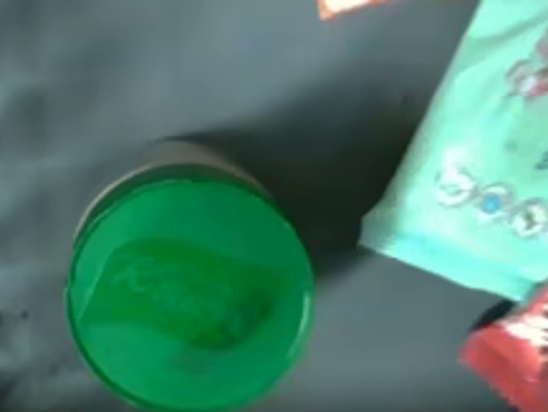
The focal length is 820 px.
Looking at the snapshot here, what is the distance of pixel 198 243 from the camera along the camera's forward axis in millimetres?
210

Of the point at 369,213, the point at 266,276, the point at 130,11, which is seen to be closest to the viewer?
the point at 266,276

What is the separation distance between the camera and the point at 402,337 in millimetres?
316

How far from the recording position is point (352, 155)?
0.302 meters

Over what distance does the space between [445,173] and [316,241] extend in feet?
0.164

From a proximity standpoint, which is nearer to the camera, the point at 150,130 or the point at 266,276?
the point at 266,276

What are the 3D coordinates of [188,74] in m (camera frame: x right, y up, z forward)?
(-0.031, 0.046, 0.289)

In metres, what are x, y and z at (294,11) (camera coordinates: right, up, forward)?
(0.005, 0.066, 0.290)

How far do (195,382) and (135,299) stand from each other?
27 mm

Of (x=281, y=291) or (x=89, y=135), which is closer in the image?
(x=281, y=291)

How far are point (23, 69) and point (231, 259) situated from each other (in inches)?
4.67

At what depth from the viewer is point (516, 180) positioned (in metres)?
0.289

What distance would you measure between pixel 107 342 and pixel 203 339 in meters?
0.025

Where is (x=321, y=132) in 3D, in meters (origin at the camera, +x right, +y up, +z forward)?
(0.015, 0.025, 0.299)

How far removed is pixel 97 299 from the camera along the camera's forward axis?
0.208m

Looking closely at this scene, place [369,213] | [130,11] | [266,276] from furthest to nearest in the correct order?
[369,213] → [130,11] → [266,276]

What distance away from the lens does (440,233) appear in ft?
0.955

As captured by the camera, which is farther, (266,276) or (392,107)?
(392,107)

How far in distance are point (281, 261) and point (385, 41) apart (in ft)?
0.372

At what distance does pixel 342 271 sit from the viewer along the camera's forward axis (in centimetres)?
30.9

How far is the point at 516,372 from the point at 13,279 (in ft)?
0.582

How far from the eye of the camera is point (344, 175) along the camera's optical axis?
0.303 metres

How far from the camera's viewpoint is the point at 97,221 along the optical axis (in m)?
0.211
